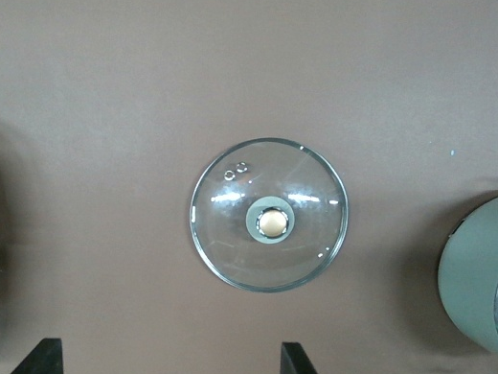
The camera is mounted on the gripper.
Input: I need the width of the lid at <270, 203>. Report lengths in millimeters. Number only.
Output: 241
